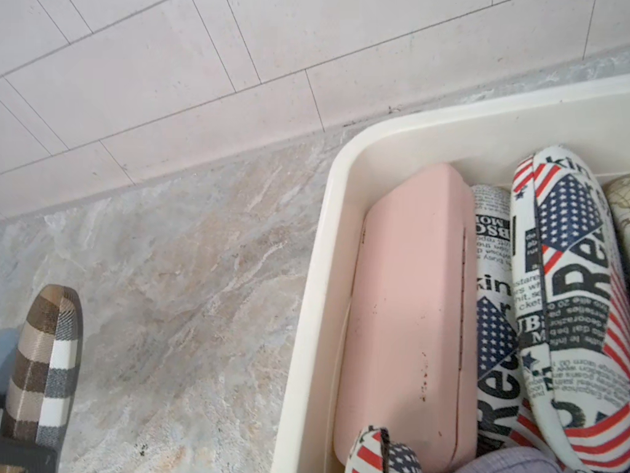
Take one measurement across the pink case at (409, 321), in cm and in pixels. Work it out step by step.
Actual size ≈ 6.8 cm
Opposite edges: (348, 321), (475, 321)
Size in the image = 475 − 348 = 127 px
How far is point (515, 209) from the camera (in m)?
0.220
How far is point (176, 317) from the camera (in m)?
0.505
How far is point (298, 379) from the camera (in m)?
0.209
